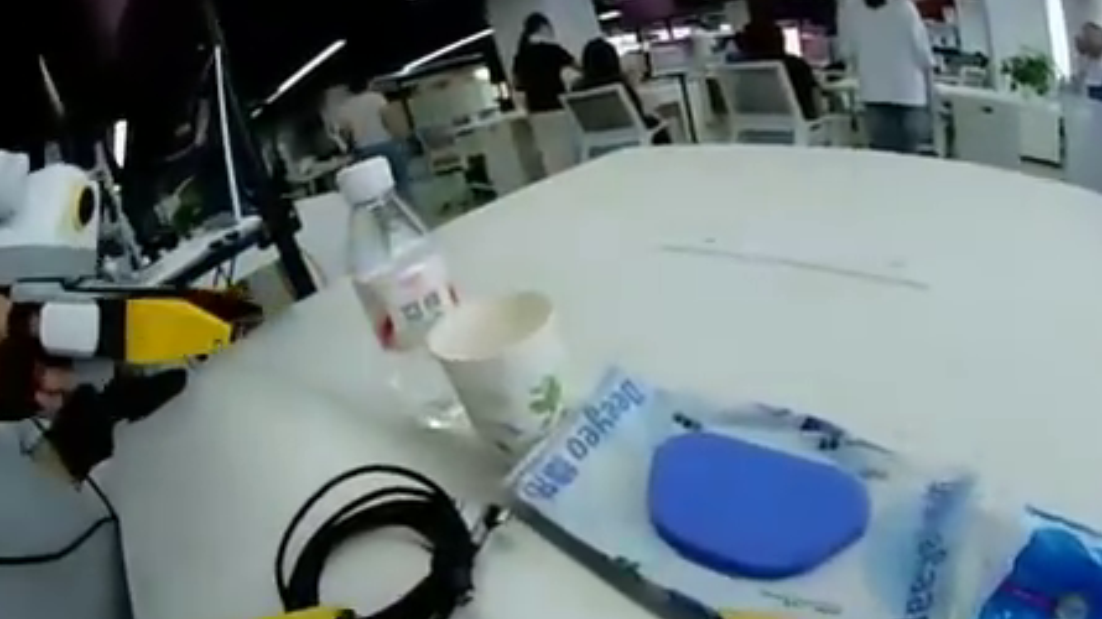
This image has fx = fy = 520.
(1) Before I do anything, I need to know how wide the paper cup located at x=501, y=370 is. (in centimetres)
Solution: 6.0
(2) The paper cup located at x=501, y=370 is how far from the camera? (in centimetres)
Solution: 24.9
